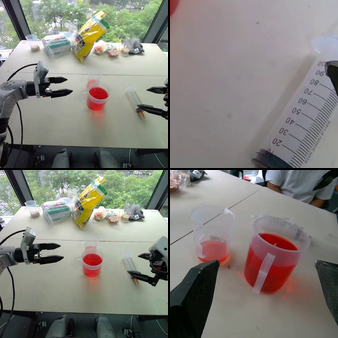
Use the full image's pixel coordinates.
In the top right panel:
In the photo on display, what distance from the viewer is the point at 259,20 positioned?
0.263 meters

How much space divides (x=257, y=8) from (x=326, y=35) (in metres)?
0.069

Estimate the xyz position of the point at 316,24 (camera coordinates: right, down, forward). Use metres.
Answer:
(0.058, -0.057, 0.280)

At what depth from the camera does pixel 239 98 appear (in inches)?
9.39

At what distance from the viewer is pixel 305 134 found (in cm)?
21.1

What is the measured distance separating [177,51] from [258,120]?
8.8cm

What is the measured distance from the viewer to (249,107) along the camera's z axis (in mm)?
239

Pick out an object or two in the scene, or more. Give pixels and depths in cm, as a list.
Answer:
- syringe [304,127]: 21.4 cm

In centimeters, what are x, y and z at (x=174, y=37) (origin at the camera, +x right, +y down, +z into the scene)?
(-6.7, -4.0, 23.7)

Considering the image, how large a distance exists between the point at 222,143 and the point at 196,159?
0.077 ft

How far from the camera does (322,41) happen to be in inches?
10.82

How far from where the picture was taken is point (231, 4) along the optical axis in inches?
10.22

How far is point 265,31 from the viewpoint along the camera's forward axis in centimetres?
26.2

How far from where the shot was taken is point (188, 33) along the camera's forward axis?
0.241 meters

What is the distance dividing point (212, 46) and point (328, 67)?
0.149 m
